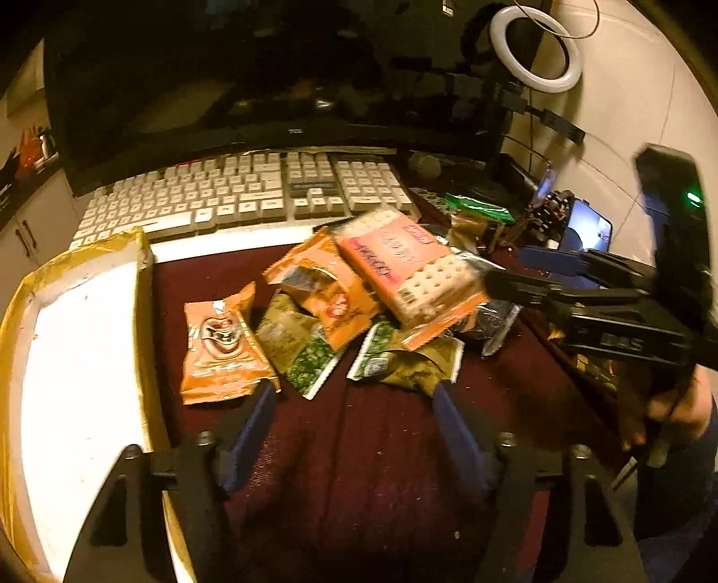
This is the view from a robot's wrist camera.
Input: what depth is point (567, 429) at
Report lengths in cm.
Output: Point (567, 429) sits about 15.9 centimeters away.
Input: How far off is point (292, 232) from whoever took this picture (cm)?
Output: Depth: 26.9 centimeters.
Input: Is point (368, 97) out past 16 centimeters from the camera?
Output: yes
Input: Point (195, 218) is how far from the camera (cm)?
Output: About 23.8 centimeters.
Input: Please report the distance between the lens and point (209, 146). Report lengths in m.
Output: It's about 0.281 meters away.
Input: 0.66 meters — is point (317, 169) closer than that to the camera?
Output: yes
